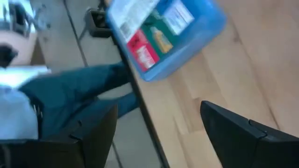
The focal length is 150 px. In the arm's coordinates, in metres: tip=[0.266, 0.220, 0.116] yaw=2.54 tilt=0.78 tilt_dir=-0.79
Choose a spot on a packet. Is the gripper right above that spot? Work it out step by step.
Packet: at (163, 32)
Spot straight below the gripper: (223, 83)
Offset right in the image ≈ -0.059 m
Offset up in the image ≈ 0.061 m
Image right, in the arm's axes = (cos(yaw), sin(yaw)) = (cos(2.54), sin(2.54)) = (-0.824, 0.566)
Image up, in the arm's axes = (-sin(yaw), cos(yaw)) = (-0.566, -0.824)
Move = offset right * image right + offset up * image up = -0.059 * (-0.824, 0.566) + 0.061 * (-0.566, -0.824) = (0.014, -0.084) m
New position = tip + move = (0.266, 0.220) + (0.014, -0.084) = (0.280, 0.136) m
Distance to move = sqrt(0.014^2 + (-0.084)^2) = 0.085 m
Lined up (within 0.02 m)? 0.085 >= 0.02, so no
